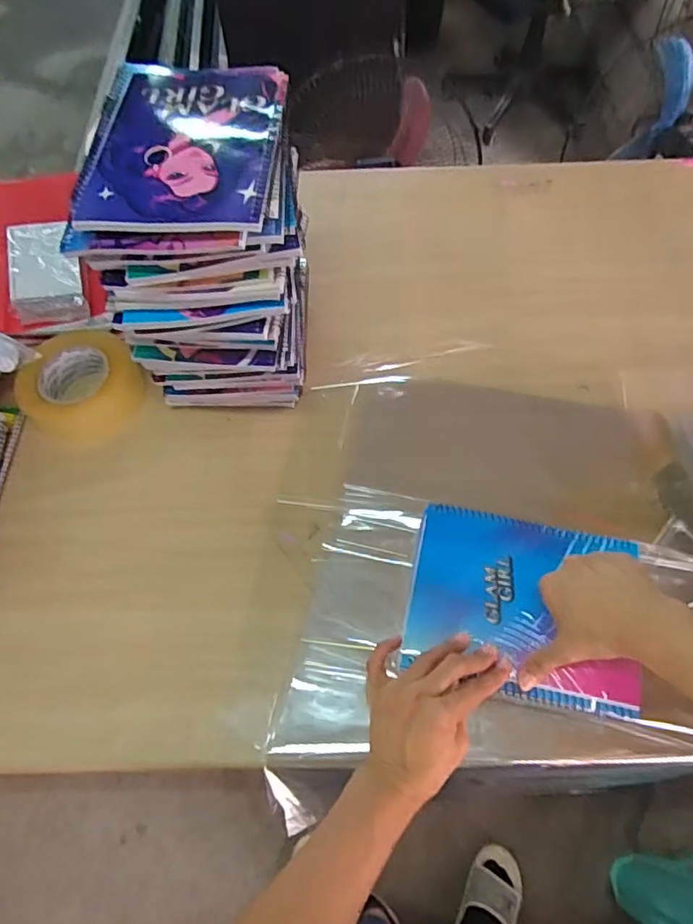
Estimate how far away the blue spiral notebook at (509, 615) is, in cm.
52.3
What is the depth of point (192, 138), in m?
0.478
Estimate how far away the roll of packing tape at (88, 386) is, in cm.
66.4
